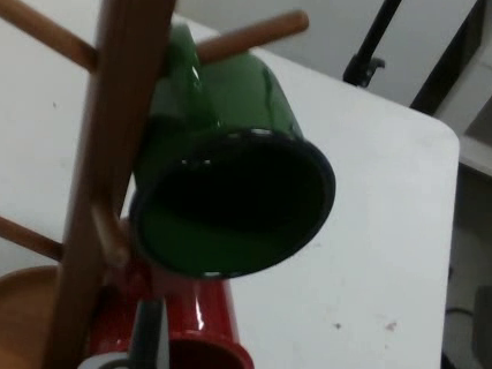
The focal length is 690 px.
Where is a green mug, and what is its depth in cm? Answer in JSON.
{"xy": [235, 190], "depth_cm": 35.3}
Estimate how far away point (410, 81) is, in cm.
119.8
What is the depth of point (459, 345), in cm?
121.2
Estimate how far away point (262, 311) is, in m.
0.533
